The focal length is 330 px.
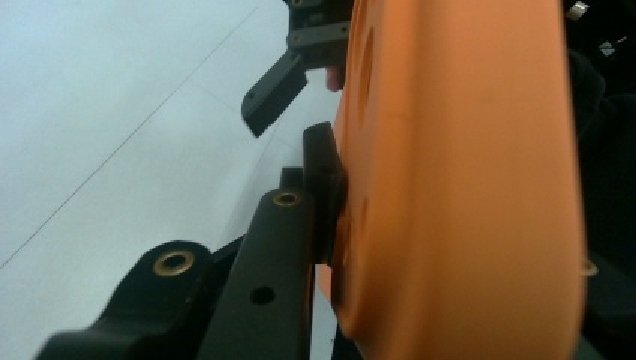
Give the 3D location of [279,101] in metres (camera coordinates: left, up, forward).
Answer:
(0.020, 0.040, 0.165)

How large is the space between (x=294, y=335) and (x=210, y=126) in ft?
0.837

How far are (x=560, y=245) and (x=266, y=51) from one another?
0.379 m

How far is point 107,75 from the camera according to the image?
24.6 centimetres

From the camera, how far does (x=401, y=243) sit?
53mm

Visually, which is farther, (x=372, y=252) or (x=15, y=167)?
(x=15, y=167)

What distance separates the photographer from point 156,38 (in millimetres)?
293

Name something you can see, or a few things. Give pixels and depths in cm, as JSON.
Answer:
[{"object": "orange phone case", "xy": [464, 186], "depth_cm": 4.9}]

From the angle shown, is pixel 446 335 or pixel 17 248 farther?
pixel 17 248

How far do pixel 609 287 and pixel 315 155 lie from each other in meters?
0.073

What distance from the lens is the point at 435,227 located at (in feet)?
0.162

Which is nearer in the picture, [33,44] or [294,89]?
[294,89]

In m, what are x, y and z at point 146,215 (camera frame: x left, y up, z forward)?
(0.112, -0.023, 0.212)

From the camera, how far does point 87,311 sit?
0.171 meters

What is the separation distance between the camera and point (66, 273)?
0.569 ft

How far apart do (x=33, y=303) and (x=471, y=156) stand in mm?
209

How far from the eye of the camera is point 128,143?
229mm

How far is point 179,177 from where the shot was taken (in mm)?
238
